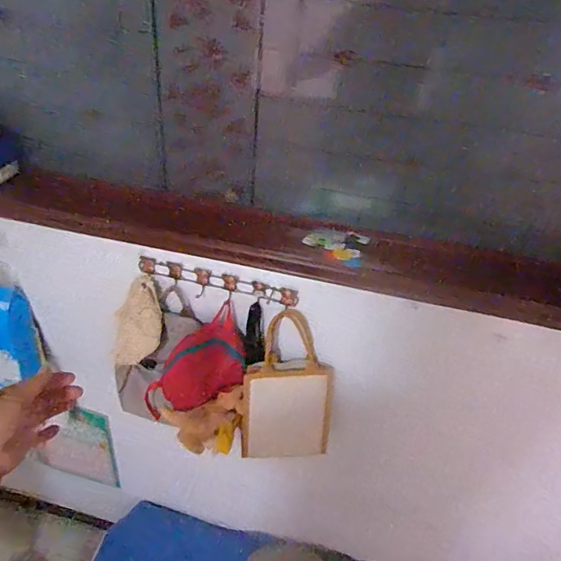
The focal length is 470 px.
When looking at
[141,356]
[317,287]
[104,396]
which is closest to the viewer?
[317,287]

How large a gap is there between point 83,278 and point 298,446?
887mm

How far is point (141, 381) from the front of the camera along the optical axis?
134.3 centimetres

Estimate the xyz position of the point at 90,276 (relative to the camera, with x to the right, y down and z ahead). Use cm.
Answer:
(-64.1, -1.6, 155.4)

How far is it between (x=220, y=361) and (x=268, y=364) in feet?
0.435

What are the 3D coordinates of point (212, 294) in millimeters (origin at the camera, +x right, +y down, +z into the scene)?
(-180, 37, 1226)

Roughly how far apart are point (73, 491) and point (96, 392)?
40.8 centimetres

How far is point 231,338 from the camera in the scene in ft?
4.117

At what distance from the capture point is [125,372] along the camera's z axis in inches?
53.63

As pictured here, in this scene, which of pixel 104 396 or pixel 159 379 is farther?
pixel 104 396

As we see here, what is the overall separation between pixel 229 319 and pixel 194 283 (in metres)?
0.133

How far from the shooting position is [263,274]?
45.95 inches

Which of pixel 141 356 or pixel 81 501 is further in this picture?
pixel 81 501

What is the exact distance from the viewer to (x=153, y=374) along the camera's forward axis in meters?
1.332

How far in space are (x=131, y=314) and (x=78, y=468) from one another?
0.921 m

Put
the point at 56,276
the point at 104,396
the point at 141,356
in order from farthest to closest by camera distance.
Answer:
the point at 104,396 → the point at 56,276 → the point at 141,356

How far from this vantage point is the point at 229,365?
4.183ft

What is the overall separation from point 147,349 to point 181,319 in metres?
0.147

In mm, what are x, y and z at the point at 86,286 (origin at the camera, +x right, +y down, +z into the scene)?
(-659, 20, 1564)

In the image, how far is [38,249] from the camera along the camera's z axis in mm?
1383

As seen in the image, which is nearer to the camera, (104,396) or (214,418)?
(214,418)

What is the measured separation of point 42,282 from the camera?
4.736ft

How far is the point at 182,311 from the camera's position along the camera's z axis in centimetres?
125.7
